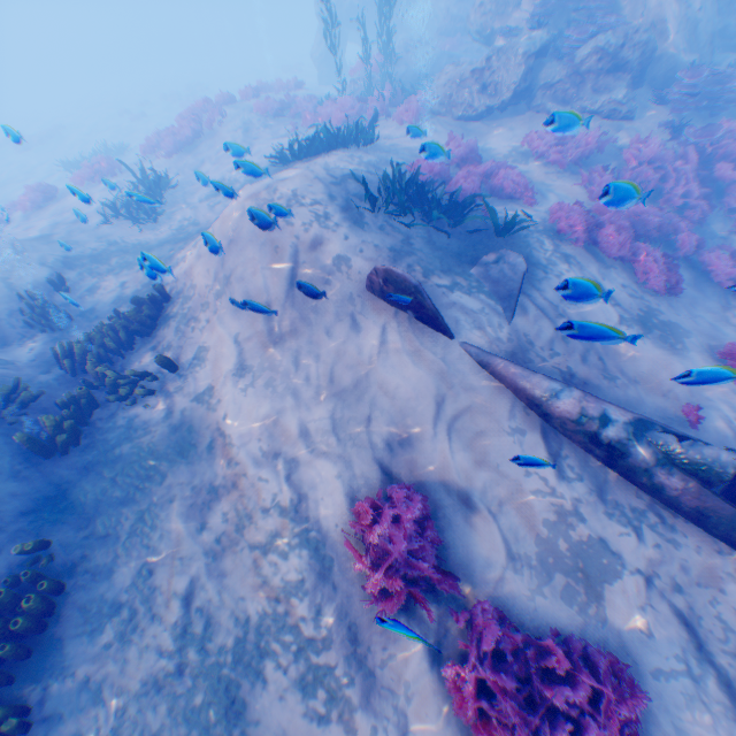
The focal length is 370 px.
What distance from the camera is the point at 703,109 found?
38.5 feet

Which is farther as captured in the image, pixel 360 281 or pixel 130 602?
pixel 360 281

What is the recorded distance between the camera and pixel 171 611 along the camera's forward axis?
5000mm

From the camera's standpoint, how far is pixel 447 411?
5895mm

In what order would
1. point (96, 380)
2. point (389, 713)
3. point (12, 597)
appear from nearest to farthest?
point (389, 713) → point (12, 597) → point (96, 380)

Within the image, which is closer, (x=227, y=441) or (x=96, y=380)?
(x=227, y=441)

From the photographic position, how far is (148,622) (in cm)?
497

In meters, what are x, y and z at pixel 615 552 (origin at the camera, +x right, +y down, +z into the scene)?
(3.36, 2.51, 5.00)

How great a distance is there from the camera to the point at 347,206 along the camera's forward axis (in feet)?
26.5

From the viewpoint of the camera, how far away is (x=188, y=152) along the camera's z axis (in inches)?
719

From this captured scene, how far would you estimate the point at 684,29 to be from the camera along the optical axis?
12070 millimetres

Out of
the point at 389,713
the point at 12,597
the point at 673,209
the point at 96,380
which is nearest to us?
the point at 389,713

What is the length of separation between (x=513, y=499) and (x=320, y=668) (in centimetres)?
334

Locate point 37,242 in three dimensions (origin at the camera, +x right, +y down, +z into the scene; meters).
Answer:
(-10.14, -3.86, 11.28)

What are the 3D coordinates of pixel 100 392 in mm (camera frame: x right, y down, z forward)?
(-5358, 496, 7375)

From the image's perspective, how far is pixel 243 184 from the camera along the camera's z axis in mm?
13414

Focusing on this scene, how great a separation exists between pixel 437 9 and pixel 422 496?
33.6 meters

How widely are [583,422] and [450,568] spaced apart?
2.92 meters

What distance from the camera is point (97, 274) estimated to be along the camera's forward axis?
10.6 m

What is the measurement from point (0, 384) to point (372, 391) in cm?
712

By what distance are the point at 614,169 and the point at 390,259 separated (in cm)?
890

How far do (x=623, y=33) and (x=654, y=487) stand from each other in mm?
13754
